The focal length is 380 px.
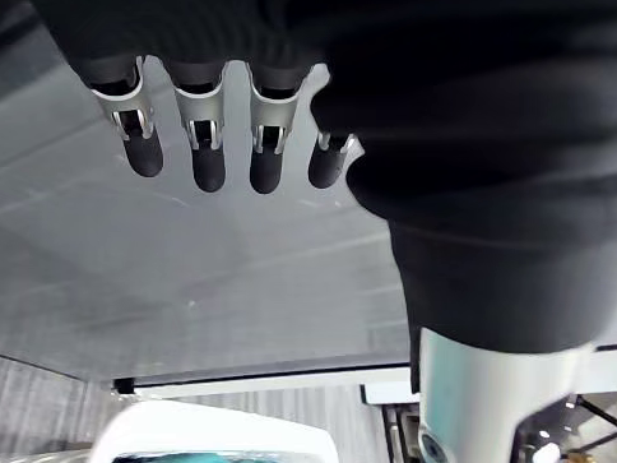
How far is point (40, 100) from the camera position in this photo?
0.600 feet

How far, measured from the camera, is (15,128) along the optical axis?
197mm

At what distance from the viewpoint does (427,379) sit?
9.7 cm

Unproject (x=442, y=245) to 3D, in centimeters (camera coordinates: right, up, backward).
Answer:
(2.3, -0.2, -6.7)

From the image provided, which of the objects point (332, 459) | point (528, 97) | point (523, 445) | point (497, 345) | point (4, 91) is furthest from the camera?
point (332, 459)

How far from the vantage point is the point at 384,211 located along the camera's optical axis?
0.070 meters

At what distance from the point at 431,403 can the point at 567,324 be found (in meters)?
0.047

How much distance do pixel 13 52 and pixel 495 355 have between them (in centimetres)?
21.6

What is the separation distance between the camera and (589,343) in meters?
0.072

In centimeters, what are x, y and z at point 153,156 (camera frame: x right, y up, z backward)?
(-5.9, 2.9, -14.5)

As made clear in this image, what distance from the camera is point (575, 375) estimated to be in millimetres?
81

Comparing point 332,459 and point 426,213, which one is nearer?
point 426,213

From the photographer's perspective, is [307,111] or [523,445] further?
[307,111]

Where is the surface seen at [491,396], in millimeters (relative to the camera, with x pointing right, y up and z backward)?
(40, -36, -86)

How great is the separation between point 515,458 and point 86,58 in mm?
140

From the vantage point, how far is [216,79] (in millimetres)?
120

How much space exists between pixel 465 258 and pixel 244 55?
0.053m

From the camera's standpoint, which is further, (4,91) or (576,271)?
(4,91)

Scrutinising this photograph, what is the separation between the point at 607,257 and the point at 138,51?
8.9 cm

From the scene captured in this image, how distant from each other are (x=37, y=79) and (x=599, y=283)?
0.220m

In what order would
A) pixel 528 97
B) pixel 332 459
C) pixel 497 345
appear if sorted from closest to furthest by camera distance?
pixel 528 97 < pixel 497 345 < pixel 332 459

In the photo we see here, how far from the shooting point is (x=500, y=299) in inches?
2.65

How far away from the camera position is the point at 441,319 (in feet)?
0.264
